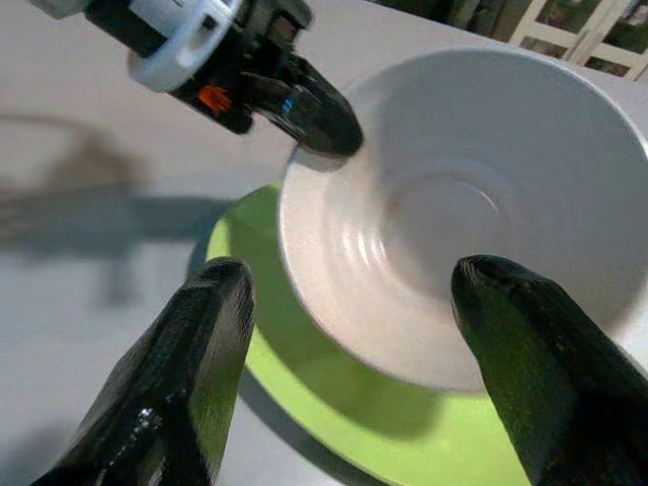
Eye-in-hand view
<question>Pick the nearer of the spot at (350, 444) and the bowl located at (456, 214). Format: JSON</question>
<answer>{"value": "spot at (350, 444)"}</answer>
<question>Which is the far one, the spot at (488, 294) or the plate located at (334, 406)? Format: JSON</question>
<answer>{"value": "plate located at (334, 406)"}</answer>
<question>Estimate the camera's range to the spot at (566, 254). (in centimetres) Round it. Format: JSON</question>
<answer>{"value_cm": 18}</answer>
<question>If I'm looking through this camera, how far away is the spot at (254, 382) (centimetres)? Round it. Format: JSON</question>
<answer>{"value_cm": 18}</answer>
<question>Camera-to-spot at (340, 294) range (centimetres)? Round it. Format: JSON</question>
<answer>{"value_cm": 19}</answer>
<question>What distance is the spot at (490, 208) from the camera at (centimetres)? Round it. Format: JSON</question>
<answer>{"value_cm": 21}</answer>
<question>distance from camera to the spot at (532, 372) (centimetres)? Round it. Format: JSON</question>
<answer>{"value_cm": 7}</answer>
<question>Kindly provide the distance between the spot at (566, 254) and the plate located at (334, 406). (in centimetres) Round it. Format: JSON</question>
<answer>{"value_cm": 12}</answer>
